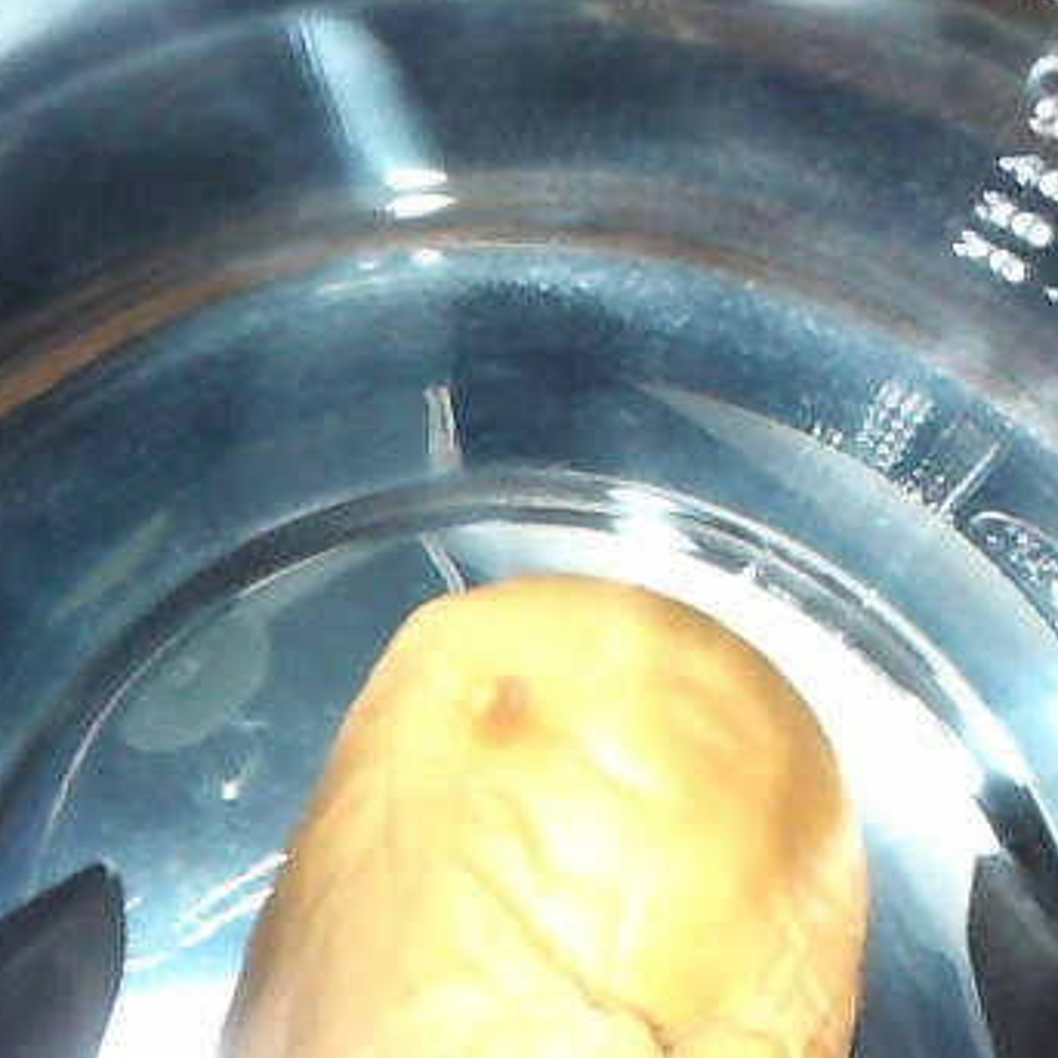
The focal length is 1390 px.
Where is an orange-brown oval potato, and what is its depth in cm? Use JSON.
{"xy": [544, 1007], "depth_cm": 10.0}
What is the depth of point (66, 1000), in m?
0.110
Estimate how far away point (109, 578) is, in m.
0.171
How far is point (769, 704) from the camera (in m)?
0.121
